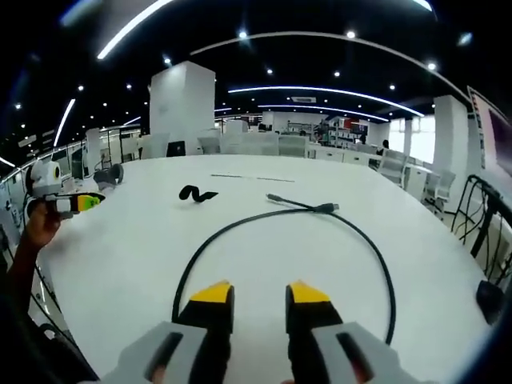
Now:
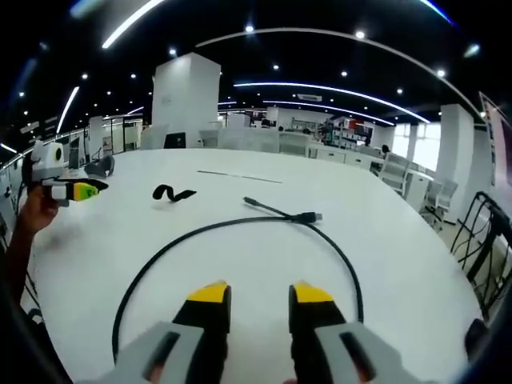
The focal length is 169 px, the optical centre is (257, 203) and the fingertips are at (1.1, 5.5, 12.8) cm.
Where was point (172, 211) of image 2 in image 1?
[200, 211]
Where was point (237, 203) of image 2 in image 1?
[260, 200]
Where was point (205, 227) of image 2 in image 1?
[236, 222]
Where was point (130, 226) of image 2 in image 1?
[159, 227]
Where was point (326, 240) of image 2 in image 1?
[350, 226]
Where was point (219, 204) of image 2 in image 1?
[243, 202]
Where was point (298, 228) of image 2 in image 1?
[320, 218]
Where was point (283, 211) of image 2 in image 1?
[305, 204]
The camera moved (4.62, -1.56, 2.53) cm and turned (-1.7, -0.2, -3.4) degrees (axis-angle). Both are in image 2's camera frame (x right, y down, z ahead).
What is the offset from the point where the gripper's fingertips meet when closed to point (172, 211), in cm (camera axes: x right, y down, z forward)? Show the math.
Match in image 1: (200, 211)
Lens distortion: too large to triangulate
Depth ≈ 27.8 cm
Right of the camera ≈ -15.4 cm
Down from the camera ≈ 1.4 cm
From the fingertips = (right, down, depth) - fingertips = (-15.4, 1.4, 27.8) - (1.1, 5.5, 12.8) = (-16.5, -4.1, 15.0) cm
Is that point where the fingertips would close? no
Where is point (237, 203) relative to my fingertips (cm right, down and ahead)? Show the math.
Match in image 1: (260, 200)
Lens distortion: small
Corrected for the turn = (260, 200) rotated by (1.7, 0.2, 3.4) degrees = (261, 195)
Parallax in x = 261 - 237 = 24 px
Pixels from centre = 261 - 257 = 4 px
Depth = (focal length × move right - pixels from centre × move ahead) / parallax = (169 × 4.62 - 4 × 2.53) / 24 = (780.78 - 10.12) / 24 = 770.66 / 24 = 32.1 cm
Right of the camera = (x - centre x) × depth / focal length = (237 - 257) × 32.1 / 169 = -3.8 cm
Down from the camera = (y - centre y) × depth / focal length = (203 - 203) × 32.1 / 169 = 0.0 cm
From the fingertips = (right, down, depth) - fingertips = (-3.8, 0.0, 32.1) - (1.1, 5.5, 12.8) = (-4.9, -5.5, 19.3) cm
Is that point where the fingertips would close? no
